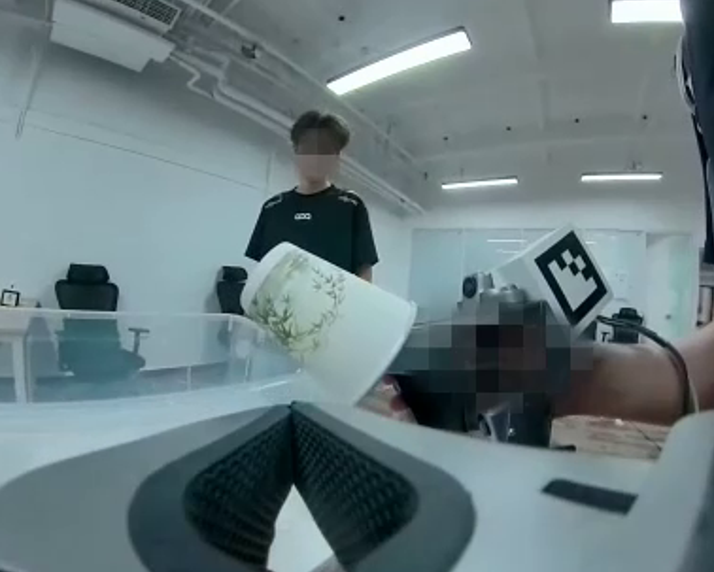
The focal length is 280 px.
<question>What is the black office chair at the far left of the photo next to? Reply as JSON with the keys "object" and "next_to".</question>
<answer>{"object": "black office chair", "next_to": "white desk"}</answer>
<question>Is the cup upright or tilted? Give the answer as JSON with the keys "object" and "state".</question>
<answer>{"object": "cup", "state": "tilted"}</answer>
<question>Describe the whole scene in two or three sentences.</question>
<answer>A gripper with dark, textured fingers is in the foreground of a bright office-like room with white walls and ceiling lights. Just beyond it is a white cup with a green plant design, near an arm with a device and a black-and-white square marker. A person in dark clothing stands further back, with black office chairs around the room.</answer>
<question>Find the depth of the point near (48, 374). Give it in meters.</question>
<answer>0.4</answer>
